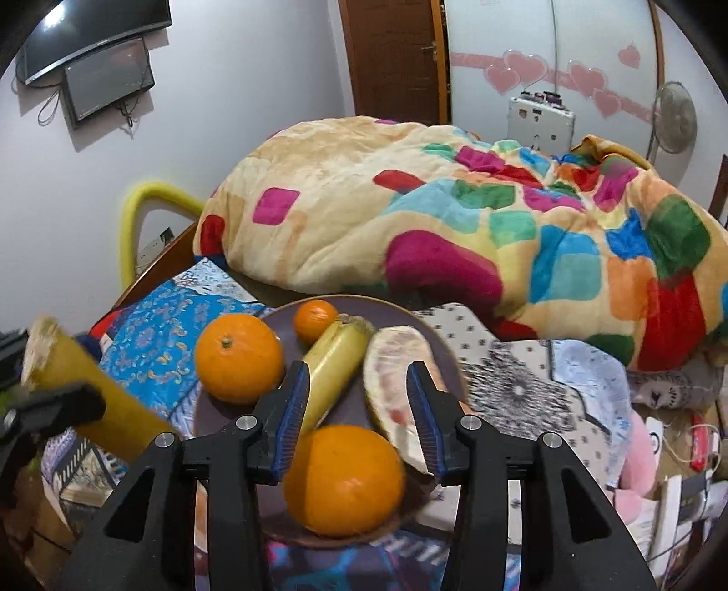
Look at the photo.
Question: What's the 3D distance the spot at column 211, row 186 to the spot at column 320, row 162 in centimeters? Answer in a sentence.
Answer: Going straight from the spot at column 211, row 186 to the spot at column 320, row 162 covers 103.2 centimetres.

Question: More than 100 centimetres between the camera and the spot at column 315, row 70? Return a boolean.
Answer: true

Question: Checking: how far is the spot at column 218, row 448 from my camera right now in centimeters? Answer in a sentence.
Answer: By my estimate, the spot at column 218, row 448 is 6.2 centimetres from the camera.

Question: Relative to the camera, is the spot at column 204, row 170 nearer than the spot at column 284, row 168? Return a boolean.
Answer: false

